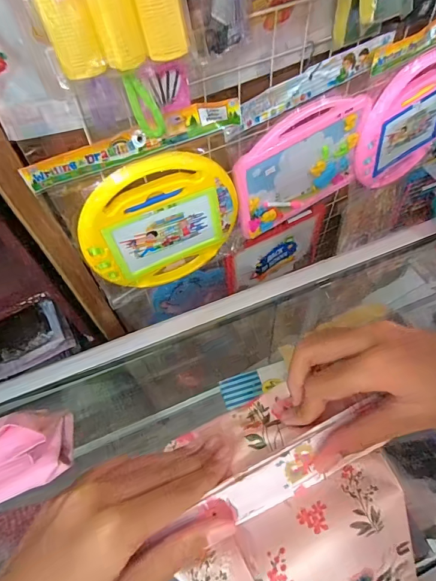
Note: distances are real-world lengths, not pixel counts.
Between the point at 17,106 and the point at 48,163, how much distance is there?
75 millimetres

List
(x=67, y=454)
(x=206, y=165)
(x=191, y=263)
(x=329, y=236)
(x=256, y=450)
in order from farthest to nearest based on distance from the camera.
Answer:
1. (x=329, y=236)
2. (x=191, y=263)
3. (x=206, y=165)
4. (x=67, y=454)
5. (x=256, y=450)

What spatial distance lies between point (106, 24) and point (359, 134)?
563 mm

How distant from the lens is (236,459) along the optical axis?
0.221 metres

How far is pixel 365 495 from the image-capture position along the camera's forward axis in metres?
0.194

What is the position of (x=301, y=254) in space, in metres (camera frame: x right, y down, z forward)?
(0.226, -0.098, 1.011)

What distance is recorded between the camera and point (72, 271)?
2.271ft

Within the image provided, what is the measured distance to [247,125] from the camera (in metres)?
0.613

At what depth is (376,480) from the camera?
0.199 m

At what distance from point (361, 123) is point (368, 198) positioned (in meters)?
0.244

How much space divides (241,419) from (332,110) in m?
0.628

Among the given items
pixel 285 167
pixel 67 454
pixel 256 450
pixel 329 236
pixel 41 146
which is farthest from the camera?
pixel 329 236

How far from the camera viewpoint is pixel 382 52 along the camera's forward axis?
640 mm

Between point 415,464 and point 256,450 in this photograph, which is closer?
point 256,450

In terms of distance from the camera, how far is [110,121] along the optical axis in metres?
0.514

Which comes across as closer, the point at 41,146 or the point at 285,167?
the point at 41,146

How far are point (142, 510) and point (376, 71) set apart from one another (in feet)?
2.404

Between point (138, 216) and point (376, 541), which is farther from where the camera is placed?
point (138, 216)

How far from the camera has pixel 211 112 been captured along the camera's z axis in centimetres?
56.0

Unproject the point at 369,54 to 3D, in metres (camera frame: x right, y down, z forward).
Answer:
(0.253, -0.392, 0.631)

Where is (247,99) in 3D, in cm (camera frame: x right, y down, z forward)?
(4.6, -29.5, 59.7)

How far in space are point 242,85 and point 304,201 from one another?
1.047 feet

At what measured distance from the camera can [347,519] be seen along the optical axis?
187 mm
